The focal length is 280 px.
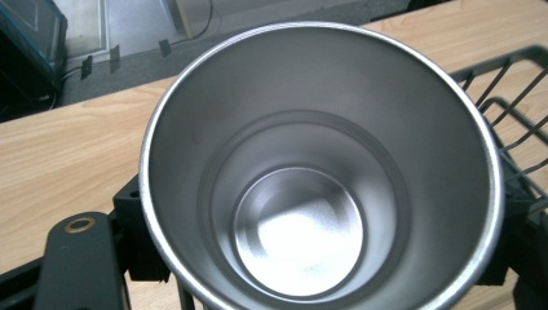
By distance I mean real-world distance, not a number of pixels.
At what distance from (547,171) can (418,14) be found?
0.799 ft

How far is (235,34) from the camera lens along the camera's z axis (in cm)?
146.2

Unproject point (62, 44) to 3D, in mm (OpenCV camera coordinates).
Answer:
(-1046, -548, 1382)

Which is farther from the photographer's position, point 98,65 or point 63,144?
point 98,65

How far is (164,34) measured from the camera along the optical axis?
1498 mm

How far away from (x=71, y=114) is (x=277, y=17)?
1436mm

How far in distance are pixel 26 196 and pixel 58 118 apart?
3.68 inches

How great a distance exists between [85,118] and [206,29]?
4.430 feet

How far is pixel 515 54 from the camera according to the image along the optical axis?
16.6 cm

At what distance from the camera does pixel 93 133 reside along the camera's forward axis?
0.922 ft

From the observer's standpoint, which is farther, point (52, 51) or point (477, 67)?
point (52, 51)

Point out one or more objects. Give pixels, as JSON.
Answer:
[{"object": "empty cup", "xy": [310, 180]}]

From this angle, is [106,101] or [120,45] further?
[120,45]

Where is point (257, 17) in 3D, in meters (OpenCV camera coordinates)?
(-0.081, -0.754, 1.532)

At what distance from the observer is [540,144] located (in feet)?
0.816

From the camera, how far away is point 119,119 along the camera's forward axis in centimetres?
29.0

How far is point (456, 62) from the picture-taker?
0.314m

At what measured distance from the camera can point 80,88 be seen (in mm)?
1287
